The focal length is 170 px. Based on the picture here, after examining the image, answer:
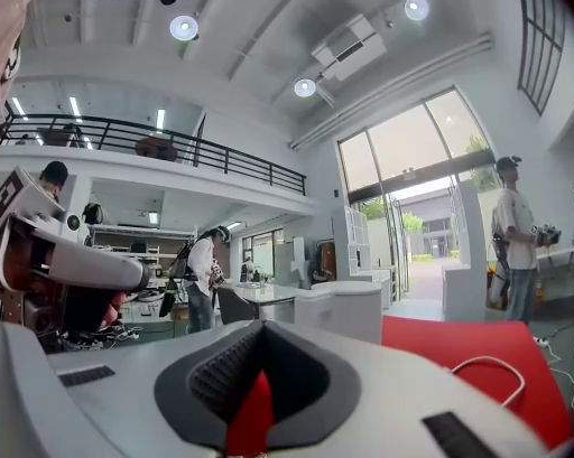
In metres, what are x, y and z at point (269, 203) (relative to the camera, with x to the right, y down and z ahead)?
(-0.358, -0.543, 3.510)

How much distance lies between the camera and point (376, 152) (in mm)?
3587

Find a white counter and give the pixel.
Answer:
(348, 309)

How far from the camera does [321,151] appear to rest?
14.330ft

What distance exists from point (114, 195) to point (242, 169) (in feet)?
9.10

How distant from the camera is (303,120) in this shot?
4.56m

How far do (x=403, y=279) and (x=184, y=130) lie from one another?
6.54 metres

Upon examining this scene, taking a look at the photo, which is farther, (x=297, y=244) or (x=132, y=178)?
(x=297, y=244)

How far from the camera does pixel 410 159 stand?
3.01 metres

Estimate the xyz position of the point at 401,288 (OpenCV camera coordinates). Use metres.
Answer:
(2.285, 1.139, 2.969)

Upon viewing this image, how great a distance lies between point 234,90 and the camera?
3386 mm

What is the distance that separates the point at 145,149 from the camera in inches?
88.09

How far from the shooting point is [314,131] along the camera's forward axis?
3981 millimetres

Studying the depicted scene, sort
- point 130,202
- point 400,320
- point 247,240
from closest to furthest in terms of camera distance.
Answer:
point 400,320 → point 130,202 → point 247,240

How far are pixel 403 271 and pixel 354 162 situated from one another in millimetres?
2697

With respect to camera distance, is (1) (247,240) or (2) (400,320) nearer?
(2) (400,320)

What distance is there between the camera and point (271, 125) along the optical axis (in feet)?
13.17

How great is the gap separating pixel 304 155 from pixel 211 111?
107.81 inches
